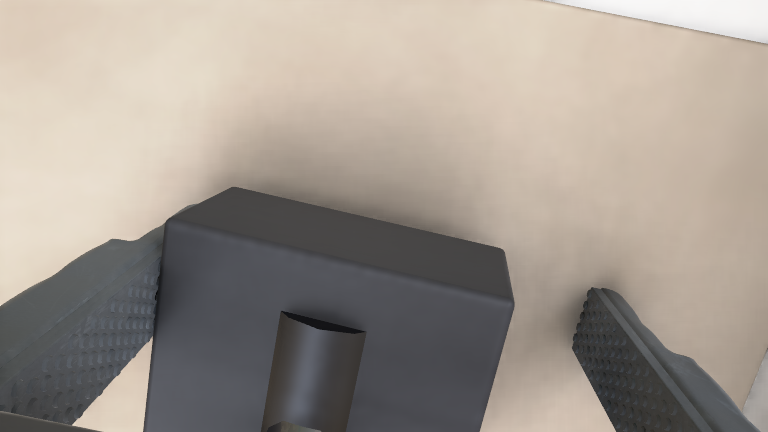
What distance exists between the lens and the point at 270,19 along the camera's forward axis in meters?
0.196

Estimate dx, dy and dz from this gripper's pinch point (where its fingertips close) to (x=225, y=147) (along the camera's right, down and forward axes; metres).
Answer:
(-0.061, -0.046, 0.001)

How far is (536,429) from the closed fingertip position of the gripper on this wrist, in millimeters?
77

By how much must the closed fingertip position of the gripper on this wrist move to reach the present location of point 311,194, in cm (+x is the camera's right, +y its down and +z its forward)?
(-3.0, -2.9, 0.1)

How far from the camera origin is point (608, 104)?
187mm

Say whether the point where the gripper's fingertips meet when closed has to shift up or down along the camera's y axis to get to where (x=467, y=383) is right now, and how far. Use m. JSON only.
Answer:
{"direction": "down", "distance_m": 0.020}

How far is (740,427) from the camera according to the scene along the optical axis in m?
0.129

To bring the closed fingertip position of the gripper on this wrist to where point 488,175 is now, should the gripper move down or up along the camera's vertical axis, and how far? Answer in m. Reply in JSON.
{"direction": "up", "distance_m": 0.035}

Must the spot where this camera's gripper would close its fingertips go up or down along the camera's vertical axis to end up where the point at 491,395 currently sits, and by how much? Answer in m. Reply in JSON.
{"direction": "down", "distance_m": 0.044}

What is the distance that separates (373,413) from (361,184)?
0.264 feet

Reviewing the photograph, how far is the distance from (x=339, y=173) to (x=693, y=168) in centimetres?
11.5

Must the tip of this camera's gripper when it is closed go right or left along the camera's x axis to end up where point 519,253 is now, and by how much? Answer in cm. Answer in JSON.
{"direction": "right", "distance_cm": 4.1}

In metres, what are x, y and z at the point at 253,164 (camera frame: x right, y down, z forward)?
(-0.046, -0.018, 0.208)

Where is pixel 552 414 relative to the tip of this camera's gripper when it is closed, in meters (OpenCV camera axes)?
(0.056, 0.050, 0.008)

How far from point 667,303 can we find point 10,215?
9.52 inches

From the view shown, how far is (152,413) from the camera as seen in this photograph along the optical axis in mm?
163

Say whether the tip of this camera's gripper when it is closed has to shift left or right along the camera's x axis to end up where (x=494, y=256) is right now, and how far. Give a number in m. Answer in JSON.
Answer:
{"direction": "right", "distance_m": 0.027}

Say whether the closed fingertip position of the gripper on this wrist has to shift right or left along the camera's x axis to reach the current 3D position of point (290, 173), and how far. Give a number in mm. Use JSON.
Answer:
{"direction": "left", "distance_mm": 38}

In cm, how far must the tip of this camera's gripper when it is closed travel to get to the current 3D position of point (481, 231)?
3.3

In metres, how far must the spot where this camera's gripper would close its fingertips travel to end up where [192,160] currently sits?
0.084
